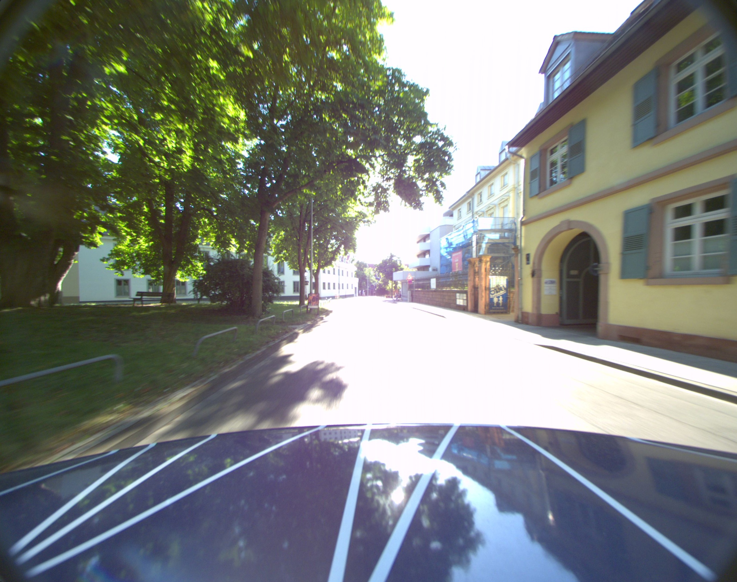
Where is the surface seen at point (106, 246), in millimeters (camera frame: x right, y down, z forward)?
(-27211, -4853, 26695)

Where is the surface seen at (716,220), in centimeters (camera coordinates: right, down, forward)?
(740, -157, 553)

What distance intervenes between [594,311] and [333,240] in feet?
72.8

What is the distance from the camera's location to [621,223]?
7275 mm

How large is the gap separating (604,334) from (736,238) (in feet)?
11.7

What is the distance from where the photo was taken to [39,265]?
9656 mm

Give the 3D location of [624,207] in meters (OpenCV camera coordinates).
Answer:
(7.09, -2.40, 7.21)

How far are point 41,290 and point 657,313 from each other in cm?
1980

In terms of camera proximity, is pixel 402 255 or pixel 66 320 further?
pixel 402 255

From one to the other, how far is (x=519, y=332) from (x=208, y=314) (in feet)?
44.9

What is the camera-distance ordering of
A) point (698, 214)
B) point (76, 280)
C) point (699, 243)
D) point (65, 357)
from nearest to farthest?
point (65, 357) < point (698, 214) < point (699, 243) < point (76, 280)

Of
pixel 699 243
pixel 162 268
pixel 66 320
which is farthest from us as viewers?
pixel 162 268

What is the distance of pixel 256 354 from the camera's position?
21.3 feet

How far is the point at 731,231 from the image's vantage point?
5.10 m

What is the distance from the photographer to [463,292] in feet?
58.0

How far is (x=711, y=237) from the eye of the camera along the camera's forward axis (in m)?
6.90

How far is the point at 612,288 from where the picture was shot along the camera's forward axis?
7.48 m

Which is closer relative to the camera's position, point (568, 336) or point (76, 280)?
point (568, 336)

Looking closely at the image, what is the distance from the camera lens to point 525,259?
11245mm

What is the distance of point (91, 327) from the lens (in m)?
7.39

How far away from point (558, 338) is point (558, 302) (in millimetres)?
2391

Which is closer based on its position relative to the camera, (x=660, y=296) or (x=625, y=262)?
(x=660, y=296)

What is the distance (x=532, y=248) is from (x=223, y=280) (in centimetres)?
1361
